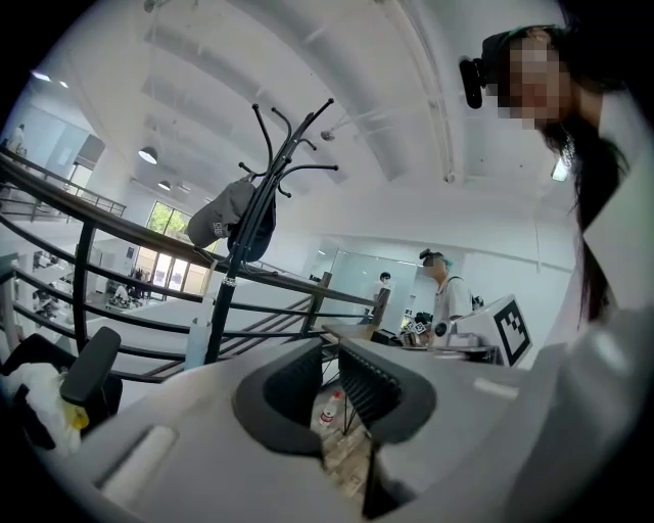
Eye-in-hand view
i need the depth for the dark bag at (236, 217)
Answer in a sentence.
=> Along the camera's viewing axis, the dark bag at (236, 217) is 1.4 feet out.
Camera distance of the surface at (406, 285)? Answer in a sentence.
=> The camera is separated from the surface at (406, 285) by 12.3 feet.
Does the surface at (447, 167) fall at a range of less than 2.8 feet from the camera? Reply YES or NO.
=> NO
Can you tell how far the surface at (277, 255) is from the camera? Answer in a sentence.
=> From the lens, the surface at (277, 255) is about 15.2 feet away.
